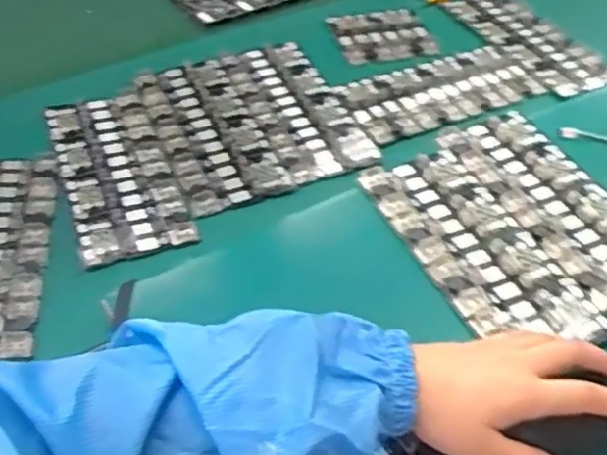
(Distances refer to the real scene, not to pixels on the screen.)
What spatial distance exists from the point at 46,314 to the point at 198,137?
0.239 meters

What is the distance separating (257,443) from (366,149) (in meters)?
0.372

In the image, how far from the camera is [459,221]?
1.968ft

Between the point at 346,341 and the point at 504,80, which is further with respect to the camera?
the point at 504,80

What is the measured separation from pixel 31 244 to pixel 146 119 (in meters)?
0.185

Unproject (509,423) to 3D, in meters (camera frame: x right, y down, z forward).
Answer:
(0.122, 0.116, 0.426)

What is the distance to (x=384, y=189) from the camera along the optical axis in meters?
0.625

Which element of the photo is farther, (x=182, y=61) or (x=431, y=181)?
(x=182, y=61)

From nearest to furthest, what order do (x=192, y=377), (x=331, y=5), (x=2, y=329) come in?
(x=192, y=377), (x=2, y=329), (x=331, y=5)

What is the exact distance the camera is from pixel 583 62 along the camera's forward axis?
83.3cm

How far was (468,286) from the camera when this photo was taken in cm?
54.8

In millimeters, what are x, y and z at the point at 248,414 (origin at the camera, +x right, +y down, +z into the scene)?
(-31, 106, 403)

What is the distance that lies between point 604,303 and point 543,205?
0.108m

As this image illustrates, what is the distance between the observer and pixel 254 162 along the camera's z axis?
678 millimetres

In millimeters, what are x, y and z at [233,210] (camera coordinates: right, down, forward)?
(-63, -16, 642)

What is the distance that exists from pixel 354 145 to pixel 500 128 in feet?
0.463

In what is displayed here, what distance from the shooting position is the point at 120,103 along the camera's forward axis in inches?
28.59

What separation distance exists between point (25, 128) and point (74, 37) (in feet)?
0.794

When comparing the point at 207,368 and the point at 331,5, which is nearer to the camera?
the point at 207,368

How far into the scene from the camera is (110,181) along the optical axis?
0.649 m

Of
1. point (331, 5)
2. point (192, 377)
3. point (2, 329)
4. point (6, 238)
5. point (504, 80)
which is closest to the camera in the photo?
point (192, 377)

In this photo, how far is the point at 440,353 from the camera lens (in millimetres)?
454

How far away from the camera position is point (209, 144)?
69.5cm
